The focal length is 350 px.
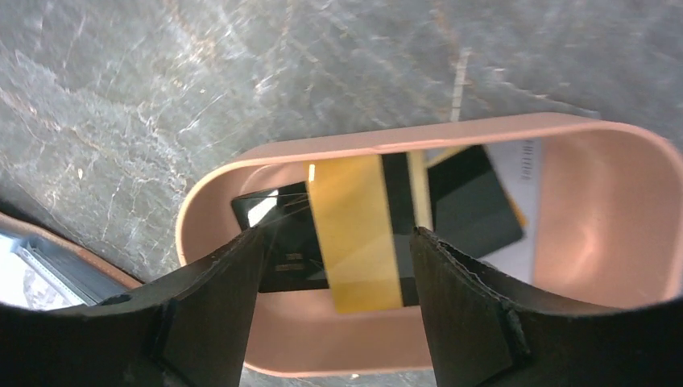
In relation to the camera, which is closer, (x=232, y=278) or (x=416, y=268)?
(x=232, y=278)

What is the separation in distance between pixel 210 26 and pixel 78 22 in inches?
2.41

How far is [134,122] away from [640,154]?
21.6 cm

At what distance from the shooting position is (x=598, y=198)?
16.0cm

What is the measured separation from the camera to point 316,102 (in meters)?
0.159

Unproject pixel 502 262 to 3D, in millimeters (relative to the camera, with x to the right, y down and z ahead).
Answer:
(80, 33, 170)

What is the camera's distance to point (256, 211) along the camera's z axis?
0.565 ft

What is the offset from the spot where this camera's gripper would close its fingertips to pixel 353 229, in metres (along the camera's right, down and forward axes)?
(0.008, 0.000, 0.018)

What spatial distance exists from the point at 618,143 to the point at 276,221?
0.148 meters

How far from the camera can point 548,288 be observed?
173 millimetres

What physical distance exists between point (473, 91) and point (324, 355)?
0.142m

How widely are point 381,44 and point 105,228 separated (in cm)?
17.3

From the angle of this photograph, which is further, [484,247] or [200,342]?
[484,247]

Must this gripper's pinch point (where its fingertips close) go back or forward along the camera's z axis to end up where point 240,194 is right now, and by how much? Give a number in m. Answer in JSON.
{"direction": "forward", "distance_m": 0.022}

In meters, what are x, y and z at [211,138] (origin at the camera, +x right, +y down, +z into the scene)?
(-0.062, -0.027, 0.168)

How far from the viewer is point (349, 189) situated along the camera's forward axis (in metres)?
0.160

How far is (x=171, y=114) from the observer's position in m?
0.166

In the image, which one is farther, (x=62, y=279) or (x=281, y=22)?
(x=62, y=279)

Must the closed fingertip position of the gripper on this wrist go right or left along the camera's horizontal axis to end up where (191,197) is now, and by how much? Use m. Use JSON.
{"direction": "left", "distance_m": 0.054}

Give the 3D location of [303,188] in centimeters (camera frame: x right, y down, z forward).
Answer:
(-1.7, -0.3, 16.6)

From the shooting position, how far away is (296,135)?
165 mm

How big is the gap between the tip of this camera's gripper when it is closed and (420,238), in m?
0.036

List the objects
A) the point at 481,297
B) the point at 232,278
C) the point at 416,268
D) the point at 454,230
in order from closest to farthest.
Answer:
the point at 481,297 < the point at 232,278 < the point at 416,268 < the point at 454,230

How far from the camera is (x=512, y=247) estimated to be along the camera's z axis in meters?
0.168

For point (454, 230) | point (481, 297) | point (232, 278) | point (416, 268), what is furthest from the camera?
point (454, 230)

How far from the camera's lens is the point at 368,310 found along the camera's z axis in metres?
0.185

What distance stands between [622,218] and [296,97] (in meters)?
0.153
